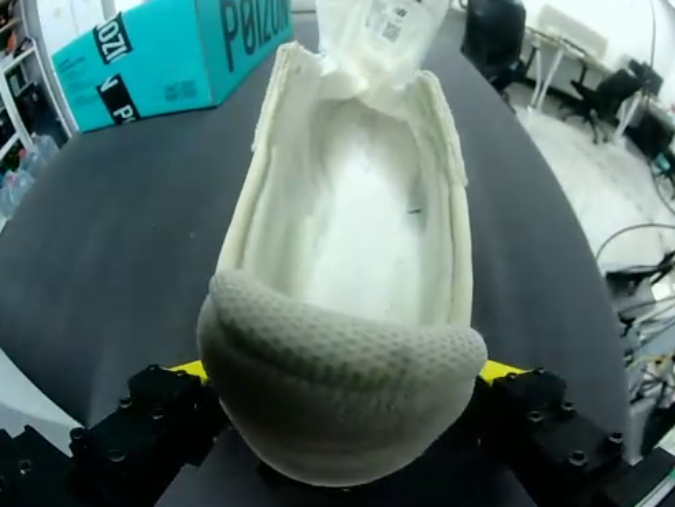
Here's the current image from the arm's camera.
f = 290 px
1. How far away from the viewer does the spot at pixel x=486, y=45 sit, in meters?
Roughly 1.440 m from the viewpoint.
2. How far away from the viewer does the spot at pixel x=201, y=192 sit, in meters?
Roughly 0.210 m from the viewpoint.
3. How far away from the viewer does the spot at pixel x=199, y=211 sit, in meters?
Roughly 0.198 m from the viewpoint.
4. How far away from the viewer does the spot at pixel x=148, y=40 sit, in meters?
Roughly 0.204 m from the viewpoint.
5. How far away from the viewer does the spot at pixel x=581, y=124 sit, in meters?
Roughly 2.074 m from the viewpoint.
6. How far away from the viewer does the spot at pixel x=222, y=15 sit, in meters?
Roughly 0.236 m from the viewpoint.
